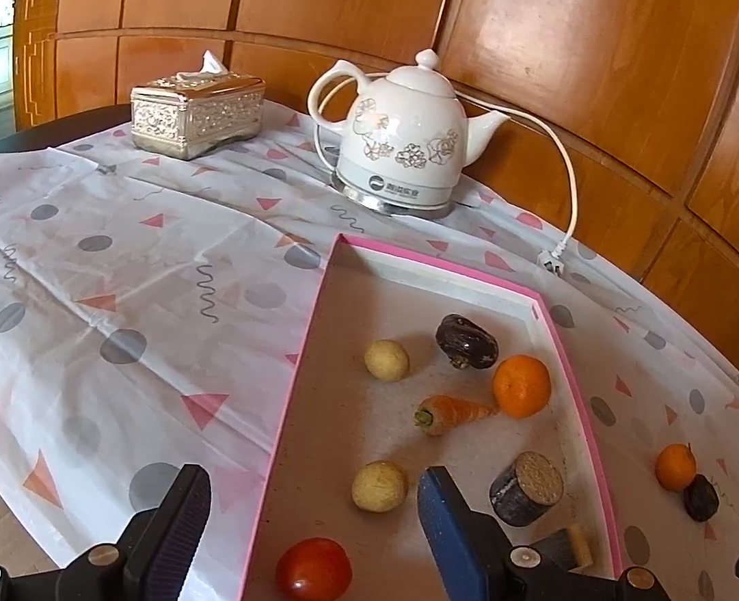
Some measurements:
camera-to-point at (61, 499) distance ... 0.154 metres
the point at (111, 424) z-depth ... 0.181 metres
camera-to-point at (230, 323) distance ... 0.267 metres
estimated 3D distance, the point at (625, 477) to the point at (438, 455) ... 0.164 metres
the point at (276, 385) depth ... 0.235 metres
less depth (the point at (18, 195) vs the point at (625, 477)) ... the point at (625, 477)
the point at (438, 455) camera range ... 0.222 metres
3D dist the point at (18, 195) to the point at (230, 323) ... 0.340 metres
